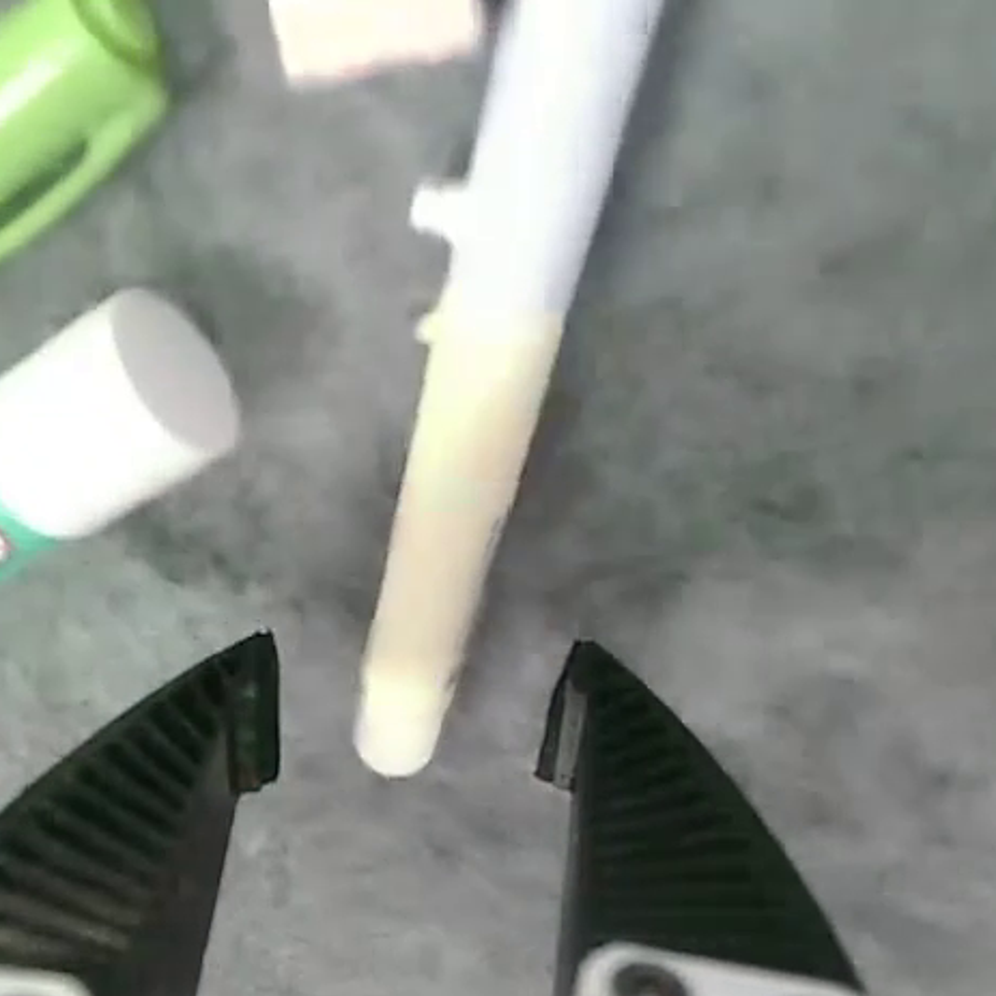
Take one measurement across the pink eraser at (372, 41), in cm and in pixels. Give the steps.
Actual span ≈ 1.7 cm
Opposite edges: (278, 41), (478, 41)
Span in the image = 478 - 278 = 200 px
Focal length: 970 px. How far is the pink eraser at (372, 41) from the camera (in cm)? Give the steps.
Distance from the camera = focal length * actual span / span in the image = 970 * 1.7 / 200 = 8.2 cm
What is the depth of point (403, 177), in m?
0.099
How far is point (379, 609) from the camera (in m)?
0.125
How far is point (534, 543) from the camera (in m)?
0.121
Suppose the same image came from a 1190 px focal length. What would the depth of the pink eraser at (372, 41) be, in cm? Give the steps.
Distance from the camera = focal length * actual span / span in the image = 1190 * 1.7 / 200 = 10.1 cm
